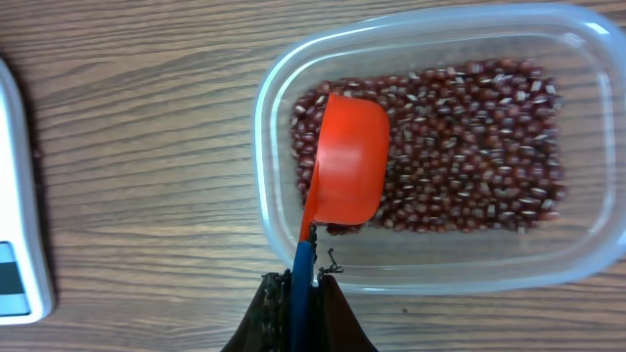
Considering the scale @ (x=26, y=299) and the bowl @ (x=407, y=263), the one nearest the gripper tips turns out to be the bowl.
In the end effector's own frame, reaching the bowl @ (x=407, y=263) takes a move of 6.3 cm to the right, 6.8 cm down and 9.3 cm forward.
